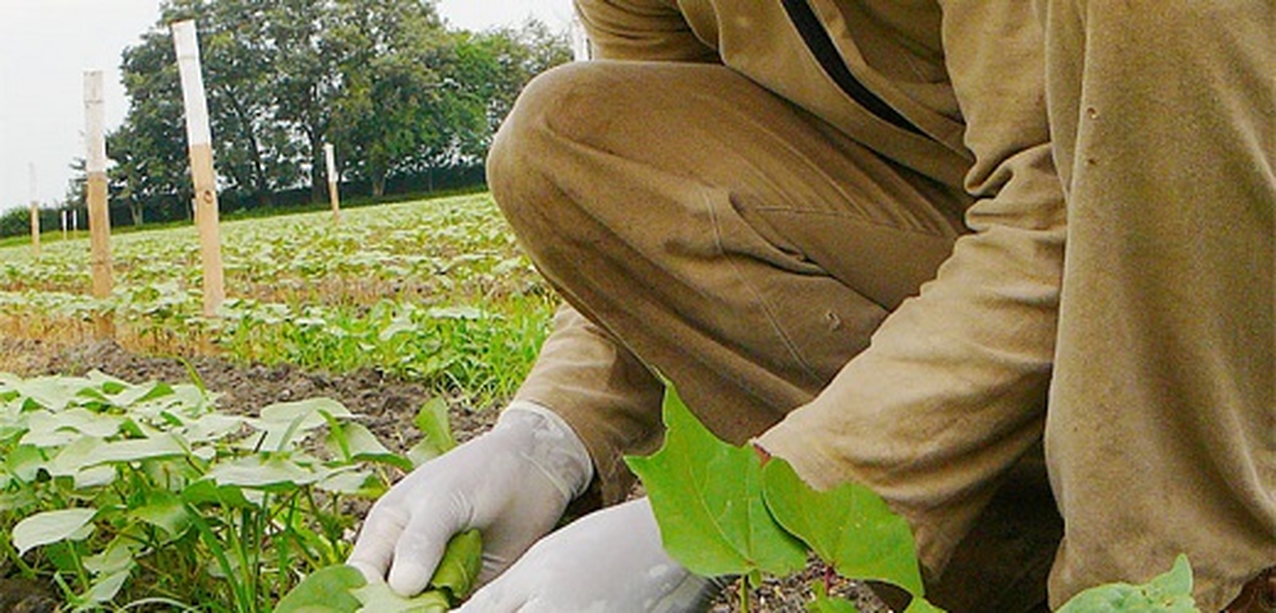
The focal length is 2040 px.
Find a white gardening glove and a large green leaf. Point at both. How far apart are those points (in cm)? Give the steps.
White gardening glove: pixel (477, 498), depth ≈ 148.0 cm
Large green leaf: pixel (712, 503), depth ≈ 112.7 cm
Offset across the image ≈ 16.1 cm
Depth offset = 148.0 − 112.7 = 35.3 cm
Total distance = √(offset across the image² + depth offset²) = √(16.1² + 35.3²) = 38.8 cm
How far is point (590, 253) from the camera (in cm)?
155.1
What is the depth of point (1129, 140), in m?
1.15
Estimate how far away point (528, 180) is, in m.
1.55
